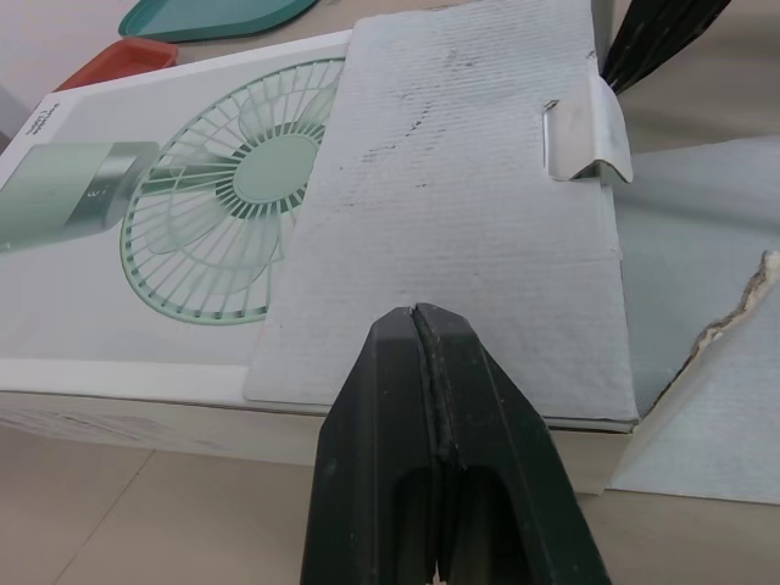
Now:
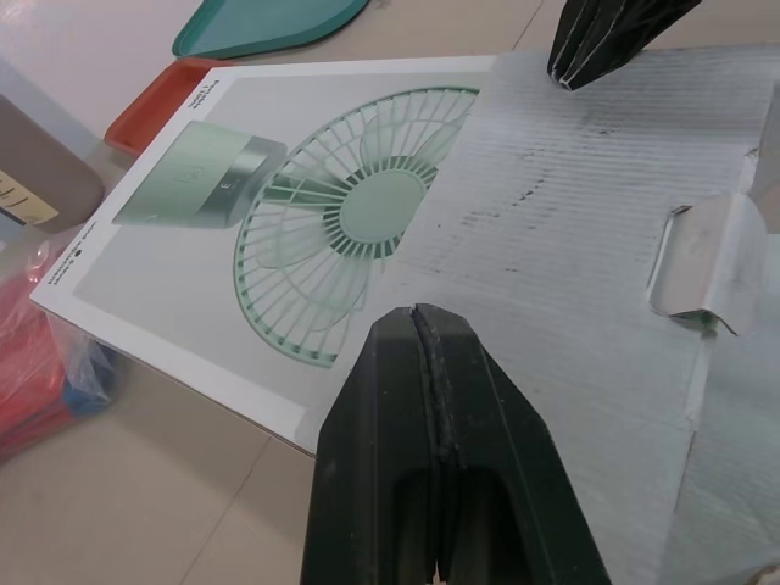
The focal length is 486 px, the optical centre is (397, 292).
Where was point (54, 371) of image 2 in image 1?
out of view
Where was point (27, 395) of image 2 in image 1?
out of view
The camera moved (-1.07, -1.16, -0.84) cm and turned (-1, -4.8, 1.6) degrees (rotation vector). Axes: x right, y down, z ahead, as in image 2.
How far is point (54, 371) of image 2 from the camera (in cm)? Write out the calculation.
Match in image 1: out of view, so can't triangulate
Depth ≈ 30.6 cm
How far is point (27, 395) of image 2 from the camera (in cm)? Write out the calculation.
Match in image 1: out of view, so can't triangulate
Depth ≈ 30.9 cm
